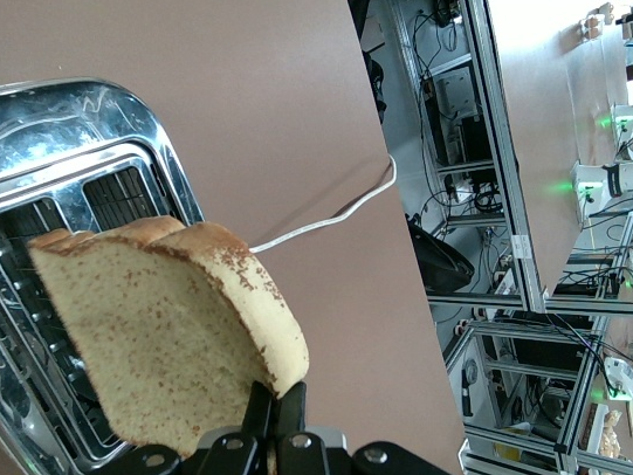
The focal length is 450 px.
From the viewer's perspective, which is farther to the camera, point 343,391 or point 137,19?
point 343,391

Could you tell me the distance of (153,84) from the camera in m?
0.471

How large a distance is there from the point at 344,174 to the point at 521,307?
1078 millimetres

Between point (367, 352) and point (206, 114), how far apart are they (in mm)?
438

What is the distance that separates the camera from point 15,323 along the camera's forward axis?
0.217 m

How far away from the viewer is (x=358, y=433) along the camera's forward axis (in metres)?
0.699

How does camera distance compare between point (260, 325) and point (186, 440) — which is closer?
point (260, 325)

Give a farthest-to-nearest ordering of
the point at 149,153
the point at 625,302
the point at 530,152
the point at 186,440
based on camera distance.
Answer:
the point at 625,302, the point at 530,152, the point at 149,153, the point at 186,440

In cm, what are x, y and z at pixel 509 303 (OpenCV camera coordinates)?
(65.5, 22.5, 154.2)

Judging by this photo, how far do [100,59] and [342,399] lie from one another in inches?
21.27

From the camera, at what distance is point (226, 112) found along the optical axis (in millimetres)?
539

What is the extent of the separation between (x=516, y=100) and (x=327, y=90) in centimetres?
84.4

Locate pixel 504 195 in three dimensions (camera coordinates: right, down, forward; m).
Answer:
(0.550, -0.121, 1.330)

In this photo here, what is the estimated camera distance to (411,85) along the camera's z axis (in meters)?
2.164

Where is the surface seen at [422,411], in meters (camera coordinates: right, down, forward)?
(0.198, 0.323, 0.841)

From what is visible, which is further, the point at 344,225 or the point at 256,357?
the point at 344,225

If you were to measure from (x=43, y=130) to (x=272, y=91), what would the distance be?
1.315 ft

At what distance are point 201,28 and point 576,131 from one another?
1720mm

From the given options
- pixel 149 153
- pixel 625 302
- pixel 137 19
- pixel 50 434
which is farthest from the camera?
pixel 625 302

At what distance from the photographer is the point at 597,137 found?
207.5cm

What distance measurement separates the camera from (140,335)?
17.8 centimetres

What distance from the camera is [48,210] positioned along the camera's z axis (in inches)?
9.23

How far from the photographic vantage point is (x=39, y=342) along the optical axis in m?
0.225
